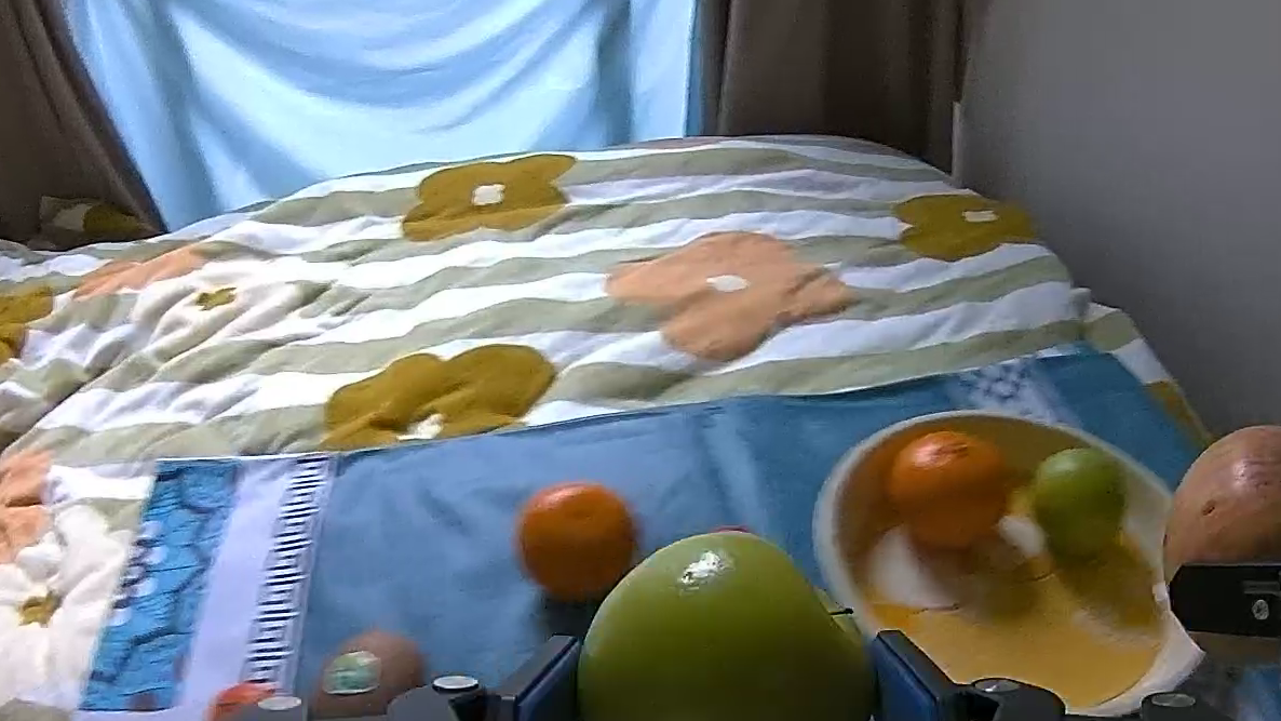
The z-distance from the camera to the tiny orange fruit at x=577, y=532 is 35 cm.
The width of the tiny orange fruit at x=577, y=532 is 5 cm.
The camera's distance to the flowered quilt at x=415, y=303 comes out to 95 cm.
